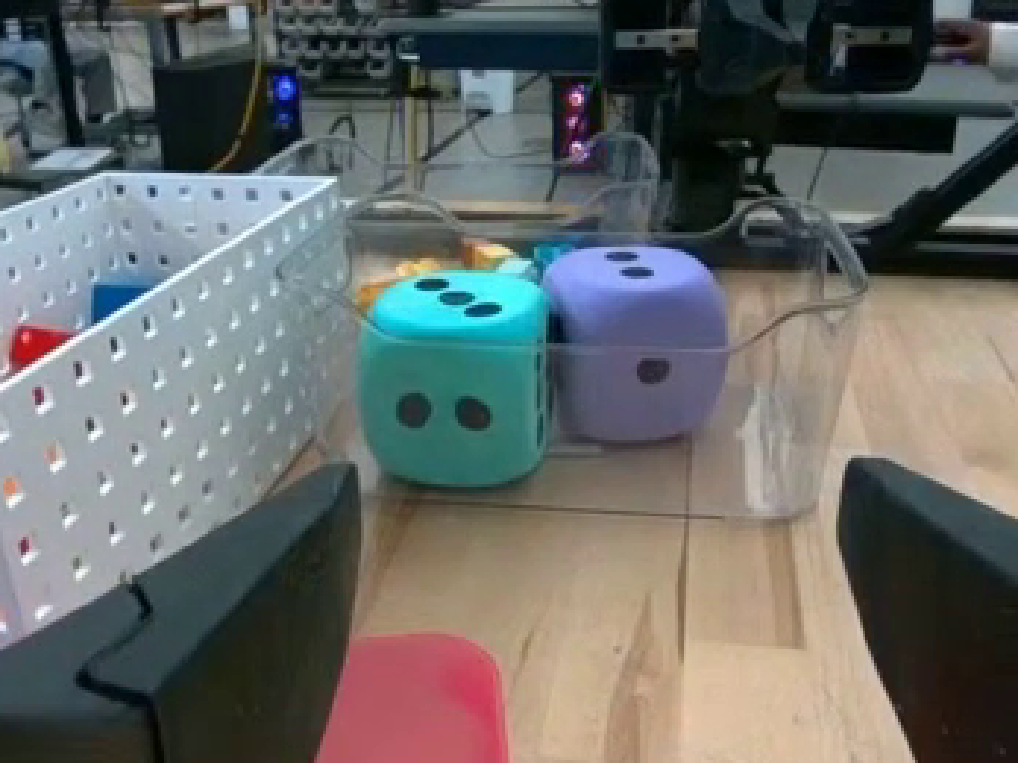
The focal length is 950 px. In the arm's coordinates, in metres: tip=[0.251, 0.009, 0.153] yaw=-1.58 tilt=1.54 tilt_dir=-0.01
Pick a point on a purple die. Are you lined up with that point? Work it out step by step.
Purple die: at (635, 294)
Going straight down, the gripper lands: below the picture
Error right in the picture ≈ 0.042 m
Error up in the picture ≈ 0.332 m
Picture right, in the arm's axes = (cos(yaw), sin(yaw)) = (cos(-1.58), sin(-1.58)) = (-0.009, -1.000)
Picture up, in the arm's axes = (-sin(yaw), cos(yaw)) = (1.000, -0.009)
Move = error right · picture right + error up · picture up = 0.042 · (-0.009, -1.000) + 0.332 · (1.000, -0.009) = (0.332, -0.045) m
Target = tip + move = (0.251, 0.009) + (0.332, -0.045) = (0.583, -0.036) m
Length of the move = √(0.332² + (-0.045)²) = 0.335 m
Lined up (within 0.02 m)? 0.335 ≥ 0.02, so no
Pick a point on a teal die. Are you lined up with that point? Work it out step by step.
Teal die: at (450, 347)
Going straight down, the gripper lands: below the picture
Error right in the picture ≈ -0.043 m
Error up in the picture ≈ 0.286 m
Picture right, in the arm's axes = (cos(yaw), sin(yaw)) = (cos(-1.58), sin(-1.58)) = (-0.009, -1.000)
Picture up, in the arm's axes = (-sin(yaw), cos(yaw)) = (1.000, -0.009)
Move = error right · picture right + error up · picture up = -0.043 · (-0.009, -1.000) + 0.286 · (1.000, -0.009) = (0.286, 0.040) m
Target = tip + move = (0.251, 0.009) + (0.286, 0.040) = (0.537, 0.049) m
Length of the move = √(0.286² + 0.040²) = 0.289 m
Lined up (within 0.02 m)? 0.289 ≥ 0.02, so no
